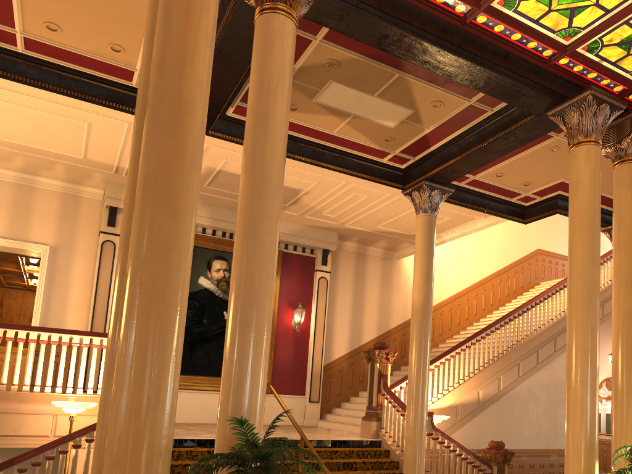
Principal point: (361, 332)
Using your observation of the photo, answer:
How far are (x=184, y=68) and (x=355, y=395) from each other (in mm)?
11323

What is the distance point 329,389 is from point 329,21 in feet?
31.1

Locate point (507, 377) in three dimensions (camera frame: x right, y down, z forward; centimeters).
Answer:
(322, 96, 1151)

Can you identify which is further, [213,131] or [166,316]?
[213,131]

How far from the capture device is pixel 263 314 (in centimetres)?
414

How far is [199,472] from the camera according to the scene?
314cm

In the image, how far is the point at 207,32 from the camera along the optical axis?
10.7 ft

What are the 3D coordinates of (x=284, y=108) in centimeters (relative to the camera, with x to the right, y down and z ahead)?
(-63, -183, 437)

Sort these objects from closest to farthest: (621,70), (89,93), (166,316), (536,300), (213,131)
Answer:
(166,316) → (621,70) → (89,93) → (213,131) → (536,300)

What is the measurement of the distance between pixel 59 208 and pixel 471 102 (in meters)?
8.53

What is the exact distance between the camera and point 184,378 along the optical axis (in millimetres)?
11630

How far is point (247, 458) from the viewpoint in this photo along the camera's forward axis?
345cm

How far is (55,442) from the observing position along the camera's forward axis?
6248mm

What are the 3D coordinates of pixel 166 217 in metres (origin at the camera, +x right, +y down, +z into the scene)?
(-1.09, -0.65, 3.02)

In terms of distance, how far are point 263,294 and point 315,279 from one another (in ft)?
30.4

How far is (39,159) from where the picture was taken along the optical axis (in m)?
9.91

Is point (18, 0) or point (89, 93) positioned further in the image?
point (89, 93)

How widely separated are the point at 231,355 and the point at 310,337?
30.0 ft

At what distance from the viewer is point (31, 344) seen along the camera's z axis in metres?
7.26

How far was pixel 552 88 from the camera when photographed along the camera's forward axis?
20.9 feet

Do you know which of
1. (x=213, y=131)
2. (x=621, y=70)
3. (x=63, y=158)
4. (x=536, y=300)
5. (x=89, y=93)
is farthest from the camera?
(x=536, y=300)

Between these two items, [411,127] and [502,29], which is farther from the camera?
[411,127]

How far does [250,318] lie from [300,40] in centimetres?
375
